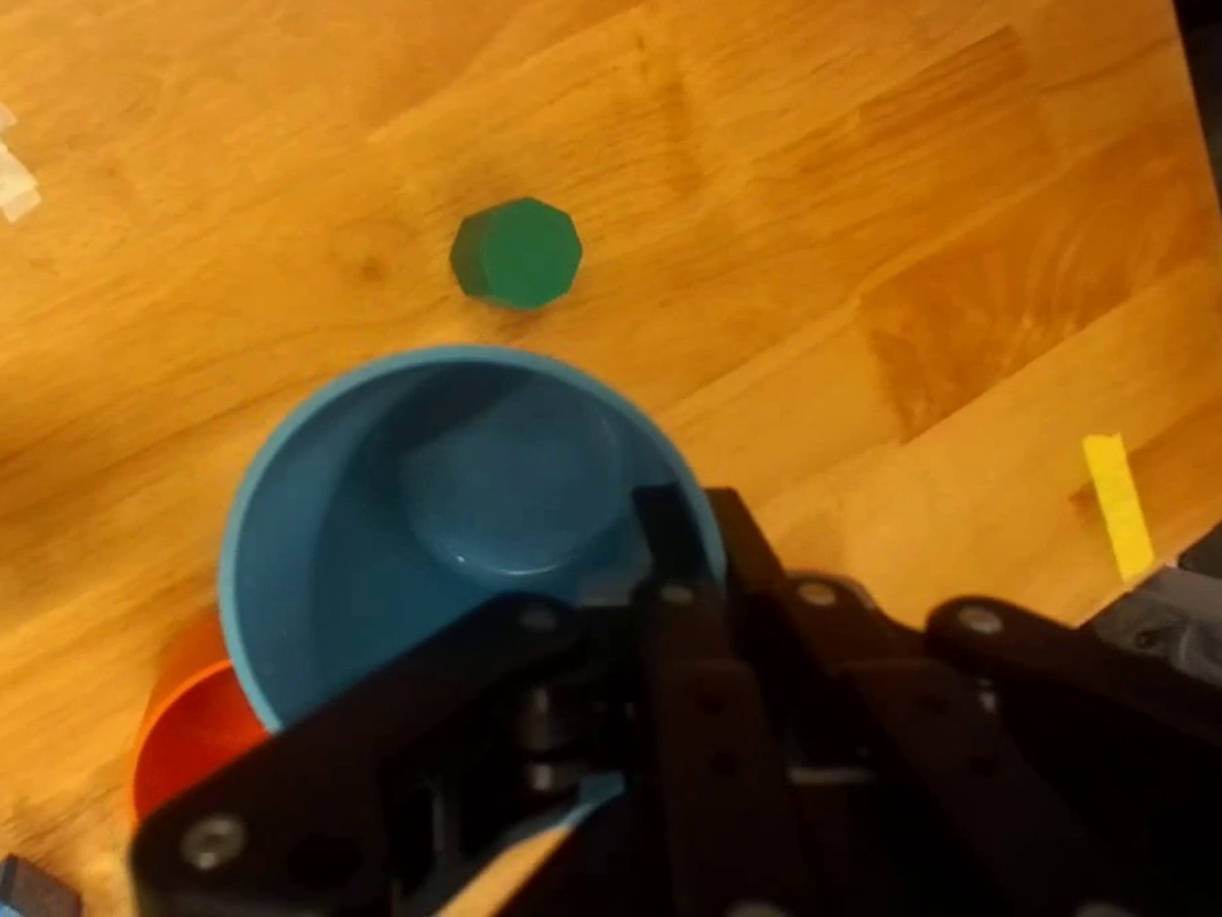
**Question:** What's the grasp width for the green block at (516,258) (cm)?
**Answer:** 4.6 cm

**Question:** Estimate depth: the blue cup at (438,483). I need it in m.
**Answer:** 0.232 m

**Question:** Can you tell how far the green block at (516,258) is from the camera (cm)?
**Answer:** 34.5 cm

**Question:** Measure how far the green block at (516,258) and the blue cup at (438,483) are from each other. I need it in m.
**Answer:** 0.136 m

